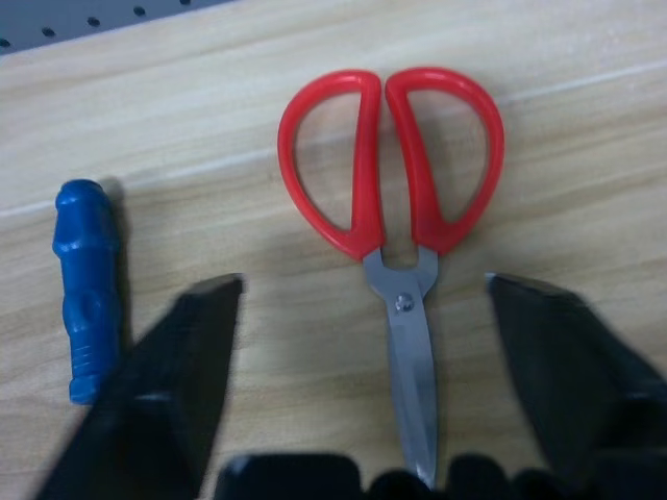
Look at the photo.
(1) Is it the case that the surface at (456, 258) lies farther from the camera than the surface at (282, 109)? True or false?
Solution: false
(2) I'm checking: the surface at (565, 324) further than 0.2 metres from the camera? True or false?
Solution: false
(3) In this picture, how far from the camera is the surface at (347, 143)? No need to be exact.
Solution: about 0.18 metres
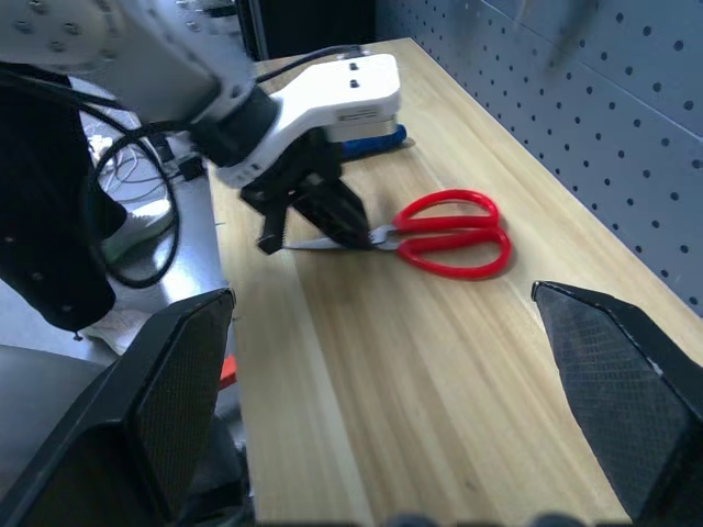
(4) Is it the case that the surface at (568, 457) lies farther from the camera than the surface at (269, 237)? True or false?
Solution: false
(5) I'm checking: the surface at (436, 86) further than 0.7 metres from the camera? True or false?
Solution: false
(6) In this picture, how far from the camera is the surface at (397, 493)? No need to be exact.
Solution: about 0.22 metres
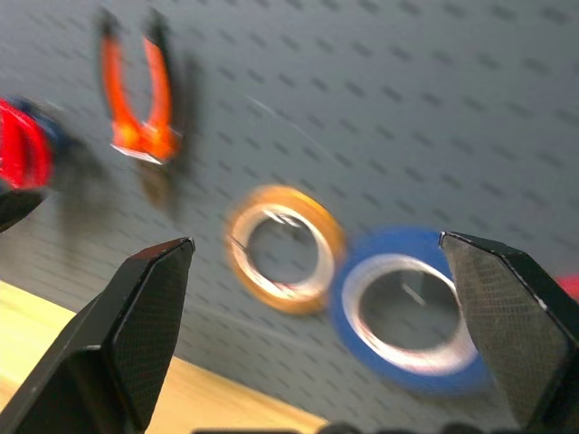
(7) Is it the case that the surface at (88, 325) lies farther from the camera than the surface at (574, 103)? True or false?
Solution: false
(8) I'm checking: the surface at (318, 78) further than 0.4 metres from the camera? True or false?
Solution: false
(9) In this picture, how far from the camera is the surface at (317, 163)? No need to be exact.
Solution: about 0.25 metres
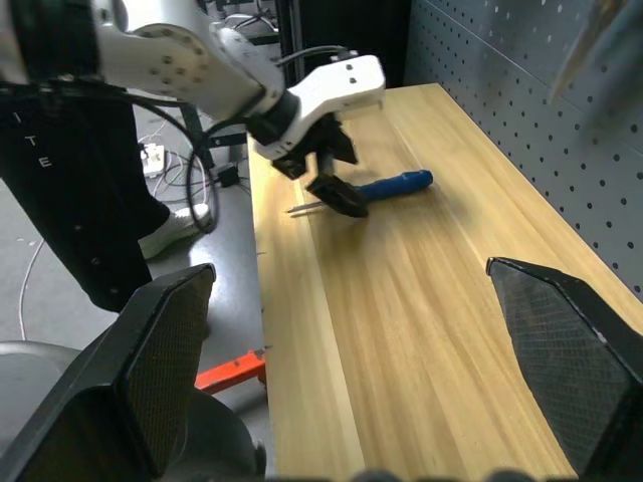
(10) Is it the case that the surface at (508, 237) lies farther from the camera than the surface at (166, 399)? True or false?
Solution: true
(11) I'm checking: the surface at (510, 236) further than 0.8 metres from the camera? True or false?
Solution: false
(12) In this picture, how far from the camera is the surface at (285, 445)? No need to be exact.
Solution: about 0.25 metres
